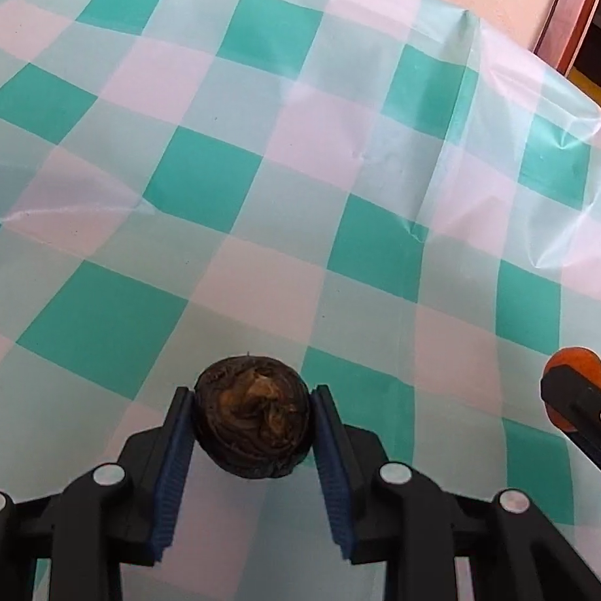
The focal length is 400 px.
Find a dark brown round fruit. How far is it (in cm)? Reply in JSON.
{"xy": [252, 423], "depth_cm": 10.6}
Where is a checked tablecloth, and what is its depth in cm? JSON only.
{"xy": [125, 196], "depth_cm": 21.6}
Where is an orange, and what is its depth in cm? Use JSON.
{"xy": [583, 363], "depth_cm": 13.3}
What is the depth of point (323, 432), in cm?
10.0
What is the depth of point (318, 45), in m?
0.224
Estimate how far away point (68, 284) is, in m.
0.175
